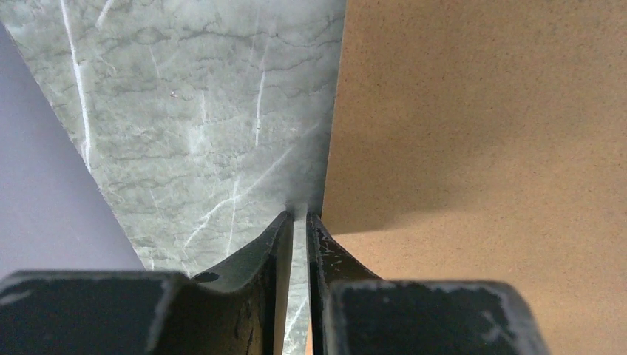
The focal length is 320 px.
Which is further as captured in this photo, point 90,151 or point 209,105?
point 90,151

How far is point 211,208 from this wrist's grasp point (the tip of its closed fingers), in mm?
46

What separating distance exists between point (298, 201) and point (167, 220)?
76mm

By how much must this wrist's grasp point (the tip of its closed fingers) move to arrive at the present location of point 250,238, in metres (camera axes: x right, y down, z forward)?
(-0.027, 0.013, 0.018)

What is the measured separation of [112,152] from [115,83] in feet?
0.123

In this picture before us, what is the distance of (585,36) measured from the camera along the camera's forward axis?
9.3 cm

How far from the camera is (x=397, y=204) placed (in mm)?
138

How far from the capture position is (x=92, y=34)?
118 mm

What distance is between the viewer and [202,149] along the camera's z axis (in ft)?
0.456

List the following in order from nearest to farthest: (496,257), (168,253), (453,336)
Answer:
(453,336) → (496,257) → (168,253)

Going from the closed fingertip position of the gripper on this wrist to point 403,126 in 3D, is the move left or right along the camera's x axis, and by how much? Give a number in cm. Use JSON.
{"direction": "right", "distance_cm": 3.9}

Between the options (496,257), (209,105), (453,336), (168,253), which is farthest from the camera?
(168,253)

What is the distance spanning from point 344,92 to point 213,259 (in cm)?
12.4

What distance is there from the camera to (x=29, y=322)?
0.101ft

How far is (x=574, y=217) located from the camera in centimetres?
12.9

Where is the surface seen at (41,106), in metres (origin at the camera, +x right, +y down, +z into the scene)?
(-0.121, -0.033, 0.141)

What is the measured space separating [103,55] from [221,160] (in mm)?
60

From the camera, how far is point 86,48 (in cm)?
12.1

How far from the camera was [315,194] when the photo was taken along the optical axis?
143 millimetres

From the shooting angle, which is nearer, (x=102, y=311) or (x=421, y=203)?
(x=102, y=311)

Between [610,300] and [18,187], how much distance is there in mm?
297

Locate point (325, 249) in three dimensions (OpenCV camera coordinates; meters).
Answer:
(0.004, 0.021, 0.096)

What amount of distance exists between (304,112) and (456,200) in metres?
0.073

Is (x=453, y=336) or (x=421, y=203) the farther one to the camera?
(x=421, y=203)

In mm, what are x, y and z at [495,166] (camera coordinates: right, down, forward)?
(70, -5, 121)

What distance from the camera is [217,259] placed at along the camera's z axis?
182mm

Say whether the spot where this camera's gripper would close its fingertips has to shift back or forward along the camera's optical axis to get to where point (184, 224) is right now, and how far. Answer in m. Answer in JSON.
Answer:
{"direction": "forward", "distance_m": 0.021}
